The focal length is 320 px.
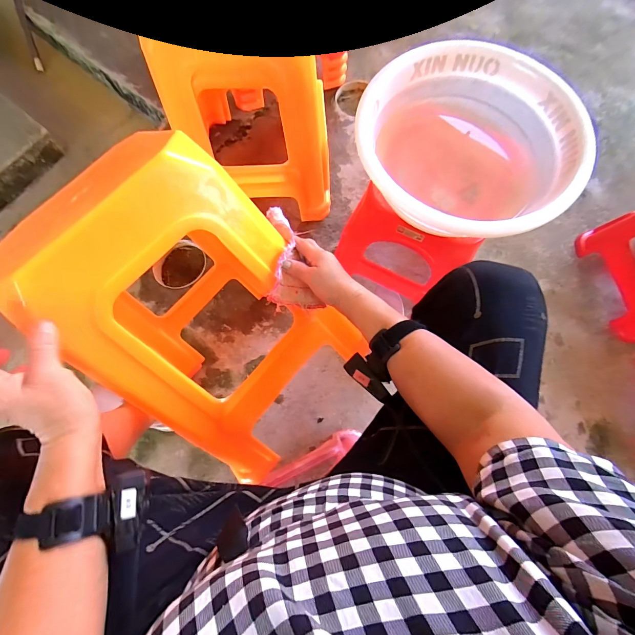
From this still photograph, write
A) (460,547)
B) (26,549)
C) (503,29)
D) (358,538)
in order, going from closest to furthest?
(460,547), (358,538), (26,549), (503,29)

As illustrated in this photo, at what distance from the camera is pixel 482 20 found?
3.763ft

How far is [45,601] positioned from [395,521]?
0.288 meters

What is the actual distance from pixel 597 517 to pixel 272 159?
113.3cm

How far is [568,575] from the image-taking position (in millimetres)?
172

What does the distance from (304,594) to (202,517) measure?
0.267m

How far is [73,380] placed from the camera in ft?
1.075

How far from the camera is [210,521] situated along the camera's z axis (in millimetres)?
402

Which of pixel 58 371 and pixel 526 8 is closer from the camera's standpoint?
pixel 58 371

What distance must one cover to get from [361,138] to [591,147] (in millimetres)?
361

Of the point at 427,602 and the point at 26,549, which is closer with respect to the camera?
the point at 427,602

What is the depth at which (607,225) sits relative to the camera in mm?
898

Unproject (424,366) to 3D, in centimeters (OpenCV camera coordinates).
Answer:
(11.8, 5.5, 35.6)

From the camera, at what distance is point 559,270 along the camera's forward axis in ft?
2.960

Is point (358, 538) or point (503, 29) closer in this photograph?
point (358, 538)

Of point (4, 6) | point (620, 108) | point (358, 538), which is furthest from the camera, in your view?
point (4, 6)

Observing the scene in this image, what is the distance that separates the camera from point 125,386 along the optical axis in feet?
1.323

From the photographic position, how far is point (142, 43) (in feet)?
1.765

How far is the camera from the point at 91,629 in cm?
26.9

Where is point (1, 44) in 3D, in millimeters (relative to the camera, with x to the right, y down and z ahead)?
(-1204, -1040, 1224)

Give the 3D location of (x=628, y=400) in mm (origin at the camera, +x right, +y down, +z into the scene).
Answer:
(800, 214, 827)

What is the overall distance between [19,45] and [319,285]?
1701mm

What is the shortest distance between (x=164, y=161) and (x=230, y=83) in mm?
357
